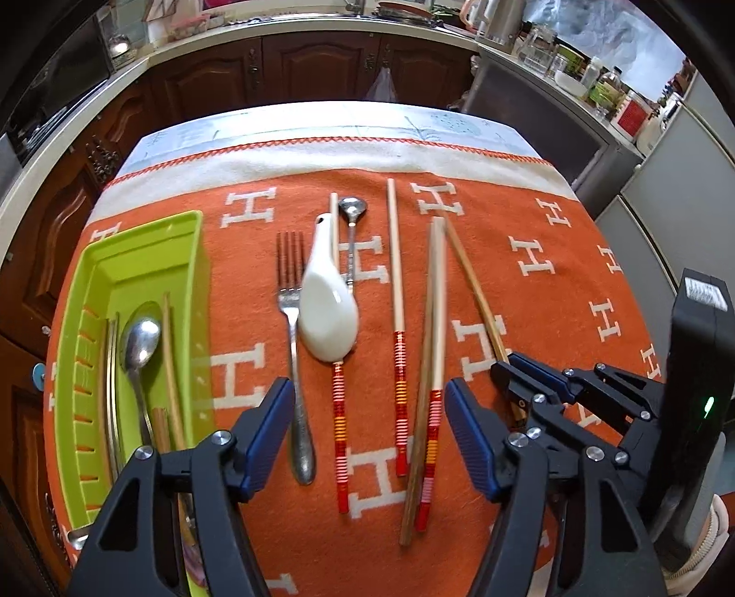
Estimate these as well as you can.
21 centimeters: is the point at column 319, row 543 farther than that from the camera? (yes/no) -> No
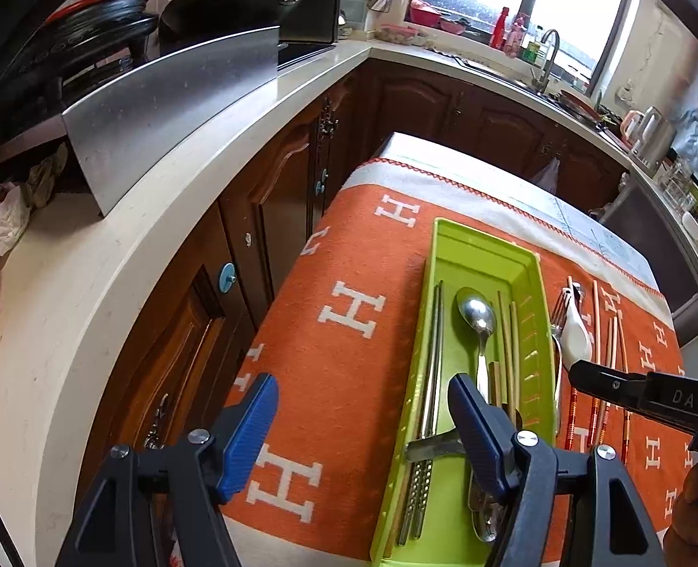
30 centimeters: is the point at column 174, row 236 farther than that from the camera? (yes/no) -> No
